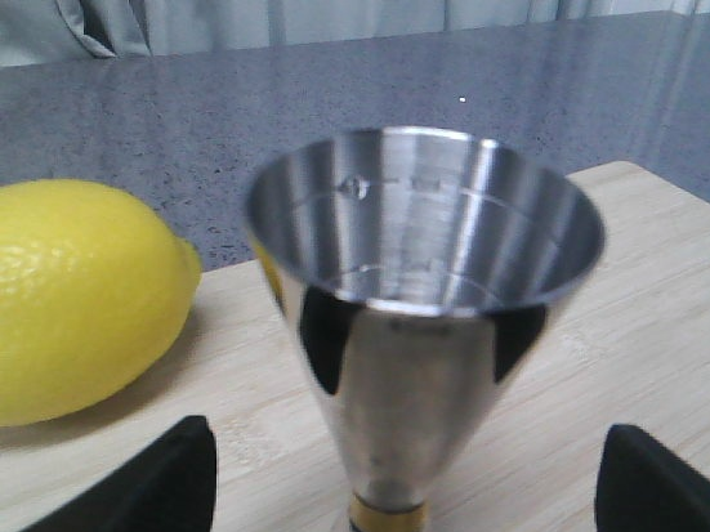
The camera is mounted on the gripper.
(1) How far must I push the gripper forward so the fingertips line up with the jigger seen at (422,251)?
Solution: The jigger seen at (422,251): 0.6 centimeters.
(2) Up or down in my own frame, to aim at the jigger seen at (422,251)?
Solution: Go up to aim at the jigger seen at (422,251).
(3) The jigger seen at (422,251), left or right of the fingertips, and how much?
Solution: Roughly 0.2 centimeters right.
